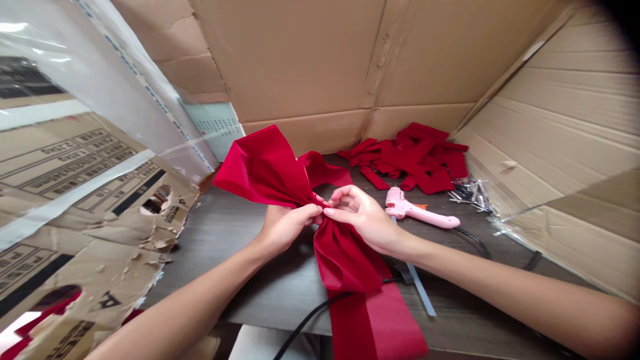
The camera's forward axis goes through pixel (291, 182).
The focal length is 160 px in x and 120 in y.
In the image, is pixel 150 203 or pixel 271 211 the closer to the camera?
pixel 271 211

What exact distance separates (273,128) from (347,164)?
36.1cm

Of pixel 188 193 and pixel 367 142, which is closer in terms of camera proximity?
pixel 188 193

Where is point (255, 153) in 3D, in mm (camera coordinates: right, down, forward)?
(-45, -48, 200)

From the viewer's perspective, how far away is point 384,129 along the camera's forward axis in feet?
1.604

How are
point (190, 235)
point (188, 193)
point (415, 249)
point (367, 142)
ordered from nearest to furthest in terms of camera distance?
point (415, 249), point (190, 235), point (188, 193), point (367, 142)

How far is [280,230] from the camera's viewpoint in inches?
7.63

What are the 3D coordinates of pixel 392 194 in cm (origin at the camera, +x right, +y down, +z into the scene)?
(21.1, 3.4, 34.0)

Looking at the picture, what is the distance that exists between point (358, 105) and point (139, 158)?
0.513 m

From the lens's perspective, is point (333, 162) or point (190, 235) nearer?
point (190, 235)

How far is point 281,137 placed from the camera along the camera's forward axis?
7.58 inches

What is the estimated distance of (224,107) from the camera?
1.326 feet

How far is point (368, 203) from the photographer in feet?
0.716

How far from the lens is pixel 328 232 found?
22.8 centimetres

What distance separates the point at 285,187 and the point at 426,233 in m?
0.273

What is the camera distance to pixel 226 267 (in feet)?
0.625

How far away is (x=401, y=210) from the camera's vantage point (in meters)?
0.300

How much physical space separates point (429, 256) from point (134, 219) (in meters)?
0.415

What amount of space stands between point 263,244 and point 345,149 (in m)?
0.478

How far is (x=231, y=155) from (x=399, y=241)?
0.226 metres

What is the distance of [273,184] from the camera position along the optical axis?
0.213 metres

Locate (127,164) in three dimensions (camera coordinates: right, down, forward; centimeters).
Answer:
(-28.2, -4.0, 27.8)

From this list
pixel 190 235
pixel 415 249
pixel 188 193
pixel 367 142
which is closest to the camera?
pixel 415 249
